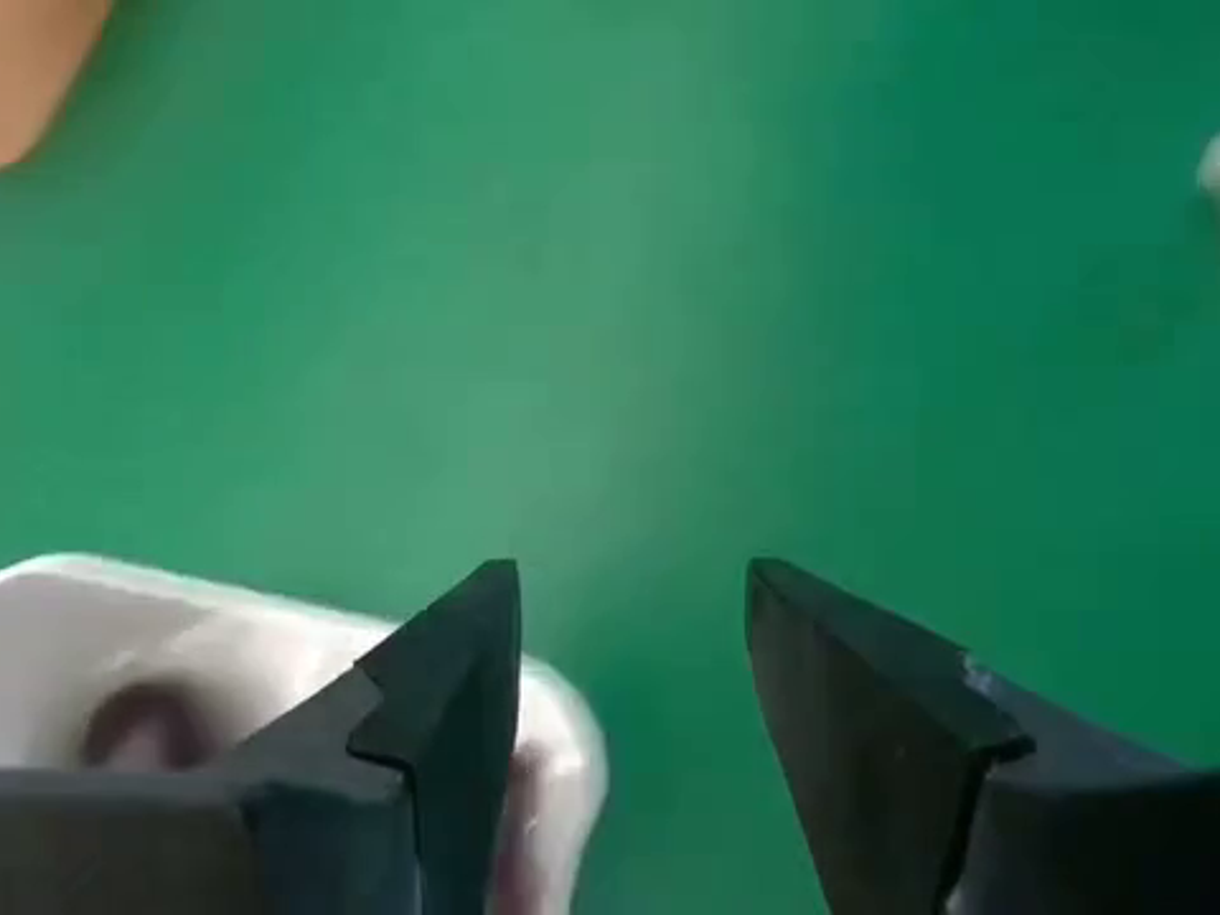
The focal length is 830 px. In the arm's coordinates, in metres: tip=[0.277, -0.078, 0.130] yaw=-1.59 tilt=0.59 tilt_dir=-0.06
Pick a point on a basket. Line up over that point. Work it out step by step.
Basket: at (39, 646)
Where the gripper would land: (578, 642)
Error right in the picture ≈ -0.126 m
Error up in the picture ≈ -0.003 m
Picture right, in the arm's axes = (cos(yaw), sin(yaw)) = (cos(-1.59), sin(-1.59)) = (-0.019, -1.000)
Picture up, in the arm's axes = (-sin(yaw), cos(yaw)) = (1.000, -0.019)
Move = error right × picture right + error up × picture up = -0.126 × (-0.019, -1.000) + (-0.003) × (1.000, -0.019) = (-0.001, 0.126) m
Target = tip + move = (0.277, -0.078) + (-0.001, 0.126) = (0.276, 0.048) m
Length of the move = √((-0.001)² + 0.126²) = 0.126 m
Lined up before moving (within 0.02 m)? 0.126 ≥ 0.02, so no
